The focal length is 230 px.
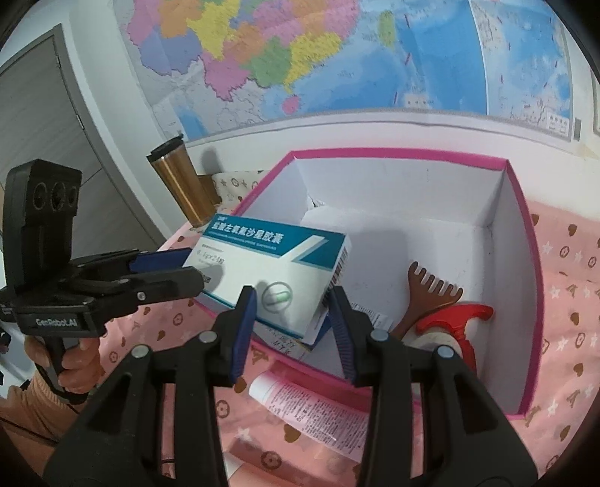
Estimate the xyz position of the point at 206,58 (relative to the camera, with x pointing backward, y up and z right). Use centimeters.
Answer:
(-31.2, 32.7, -15.6)

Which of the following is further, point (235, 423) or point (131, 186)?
point (131, 186)

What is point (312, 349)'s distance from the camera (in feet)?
0.699

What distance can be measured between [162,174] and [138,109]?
0.441 meters

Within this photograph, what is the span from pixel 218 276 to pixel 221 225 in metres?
0.045

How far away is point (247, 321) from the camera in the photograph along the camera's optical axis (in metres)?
0.093

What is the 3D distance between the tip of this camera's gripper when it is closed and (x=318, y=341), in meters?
0.118

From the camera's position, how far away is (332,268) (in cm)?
12.1

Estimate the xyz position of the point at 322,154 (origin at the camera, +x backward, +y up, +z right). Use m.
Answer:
(-0.294, 0.108, 0.042)

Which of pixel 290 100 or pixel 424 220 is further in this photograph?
pixel 290 100

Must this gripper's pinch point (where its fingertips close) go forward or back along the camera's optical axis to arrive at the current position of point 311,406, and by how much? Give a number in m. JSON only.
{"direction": "forward", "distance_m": 0.023}

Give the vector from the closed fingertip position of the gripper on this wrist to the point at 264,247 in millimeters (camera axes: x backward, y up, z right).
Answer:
(-16, 29, -17)

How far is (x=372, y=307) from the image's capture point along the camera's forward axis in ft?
0.734

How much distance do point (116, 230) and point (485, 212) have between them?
1.555 m

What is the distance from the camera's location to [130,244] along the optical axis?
46.52 inches

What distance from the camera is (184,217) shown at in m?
1.046

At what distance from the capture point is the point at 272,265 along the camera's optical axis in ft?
0.444

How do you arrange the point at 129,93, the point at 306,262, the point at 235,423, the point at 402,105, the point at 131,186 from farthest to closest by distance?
the point at 131,186
the point at 129,93
the point at 402,105
the point at 235,423
the point at 306,262

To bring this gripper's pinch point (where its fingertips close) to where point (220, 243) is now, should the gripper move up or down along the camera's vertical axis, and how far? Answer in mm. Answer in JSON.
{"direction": "up", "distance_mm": 31}

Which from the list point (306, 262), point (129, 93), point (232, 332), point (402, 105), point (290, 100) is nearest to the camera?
point (232, 332)

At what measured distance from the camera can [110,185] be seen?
1.009 m

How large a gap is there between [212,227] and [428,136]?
0.868ft

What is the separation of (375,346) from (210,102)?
489 millimetres

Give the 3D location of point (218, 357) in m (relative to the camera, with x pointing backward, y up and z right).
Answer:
(-0.070, -0.043, -0.025)

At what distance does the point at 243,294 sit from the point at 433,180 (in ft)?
0.805

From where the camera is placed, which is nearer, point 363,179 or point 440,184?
point 440,184

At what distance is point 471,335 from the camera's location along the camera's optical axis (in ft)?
0.506
